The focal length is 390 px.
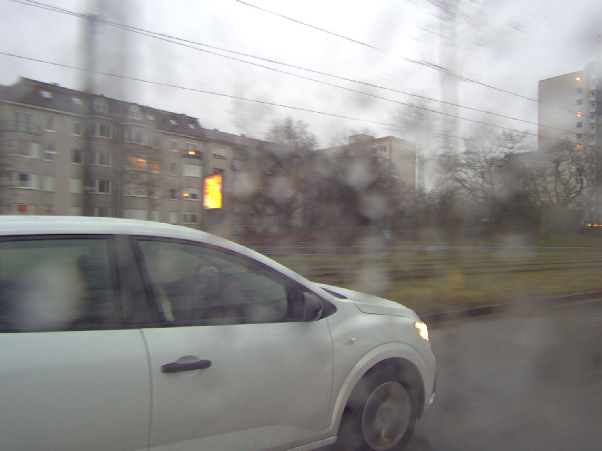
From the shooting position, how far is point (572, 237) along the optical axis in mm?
46795

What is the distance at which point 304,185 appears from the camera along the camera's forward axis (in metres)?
39.0

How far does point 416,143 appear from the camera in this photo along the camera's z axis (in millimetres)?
21087

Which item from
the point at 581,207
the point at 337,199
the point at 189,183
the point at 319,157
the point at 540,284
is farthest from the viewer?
the point at 581,207

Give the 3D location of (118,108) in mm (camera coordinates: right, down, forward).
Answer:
(-2113, -1299, 4423)

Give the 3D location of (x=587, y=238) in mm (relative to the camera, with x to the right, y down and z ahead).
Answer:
(34865, 1471, 47633)

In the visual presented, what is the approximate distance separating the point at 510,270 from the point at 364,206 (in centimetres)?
2992

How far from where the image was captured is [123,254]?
1.80 meters

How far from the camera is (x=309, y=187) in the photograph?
1526 inches

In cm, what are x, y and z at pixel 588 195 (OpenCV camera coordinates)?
(4501, -453, 6122)

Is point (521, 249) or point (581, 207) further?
point (581, 207)

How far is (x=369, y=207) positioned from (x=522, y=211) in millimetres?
19608

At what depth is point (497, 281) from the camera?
9.28 meters

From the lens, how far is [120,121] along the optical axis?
4.66m

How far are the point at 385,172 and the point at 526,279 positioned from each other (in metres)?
27.3

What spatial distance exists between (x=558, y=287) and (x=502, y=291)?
175cm

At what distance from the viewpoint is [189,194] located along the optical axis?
158 ft

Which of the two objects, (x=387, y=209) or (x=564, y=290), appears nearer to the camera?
(x=564, y=290)

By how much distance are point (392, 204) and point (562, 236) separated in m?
21.9

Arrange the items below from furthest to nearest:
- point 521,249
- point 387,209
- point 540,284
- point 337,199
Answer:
point 337,199
point 387,209
point 521,249
point 540,284

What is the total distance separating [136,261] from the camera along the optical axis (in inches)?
77.7

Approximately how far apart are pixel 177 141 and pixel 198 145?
9.52 feet

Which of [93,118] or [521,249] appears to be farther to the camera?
[521,249]
